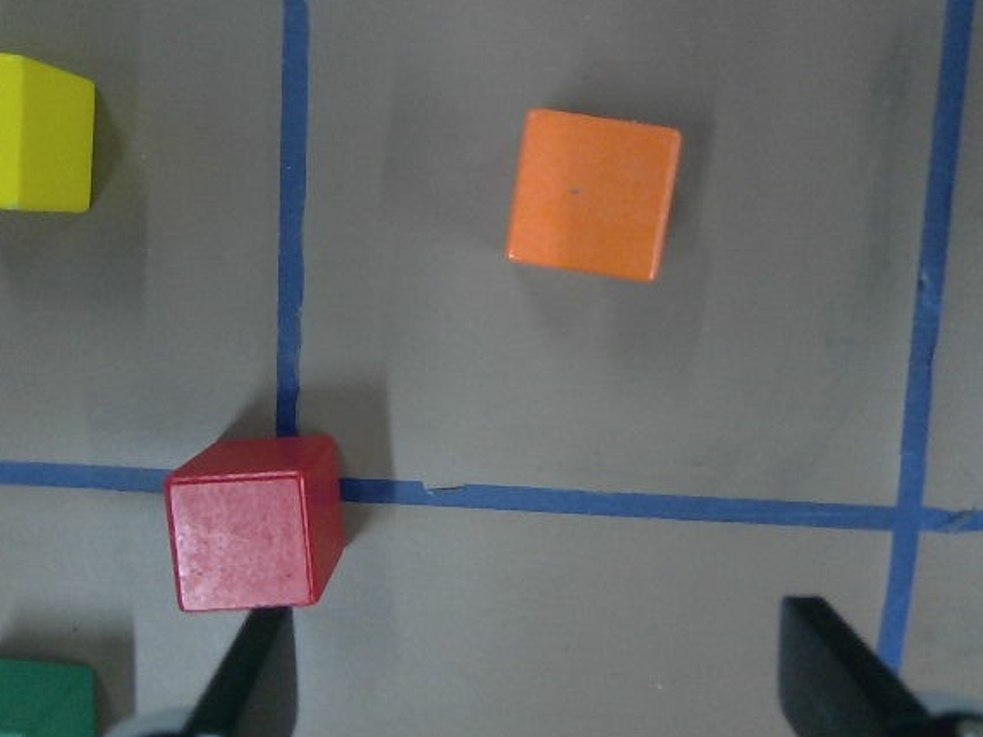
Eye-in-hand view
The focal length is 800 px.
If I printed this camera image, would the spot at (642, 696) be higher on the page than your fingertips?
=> No.
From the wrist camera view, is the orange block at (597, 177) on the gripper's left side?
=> No
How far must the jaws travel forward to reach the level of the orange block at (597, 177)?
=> 10.0 cm ahead.
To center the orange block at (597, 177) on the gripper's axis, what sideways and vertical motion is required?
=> You'd move 2.6 cm right and 9.7 cm up.
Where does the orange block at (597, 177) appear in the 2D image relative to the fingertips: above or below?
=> The orange block at (597, 177) appears above the fingertips in the 2D image.
